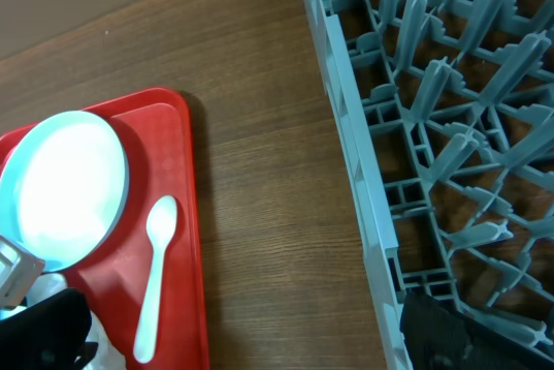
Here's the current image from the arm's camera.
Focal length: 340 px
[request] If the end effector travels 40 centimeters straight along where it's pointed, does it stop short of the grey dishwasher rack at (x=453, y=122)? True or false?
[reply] False
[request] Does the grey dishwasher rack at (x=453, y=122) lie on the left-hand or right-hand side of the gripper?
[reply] right
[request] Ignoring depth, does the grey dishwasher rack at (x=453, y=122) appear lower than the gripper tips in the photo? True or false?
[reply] False
